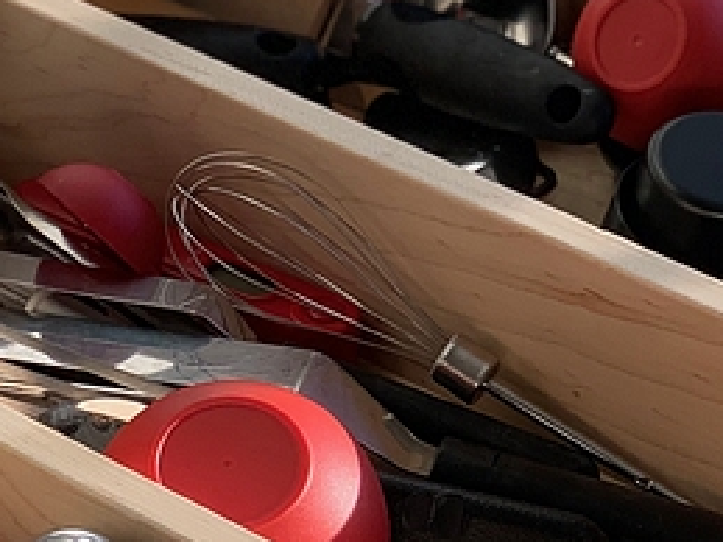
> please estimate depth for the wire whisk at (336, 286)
approximately 1.21 meters
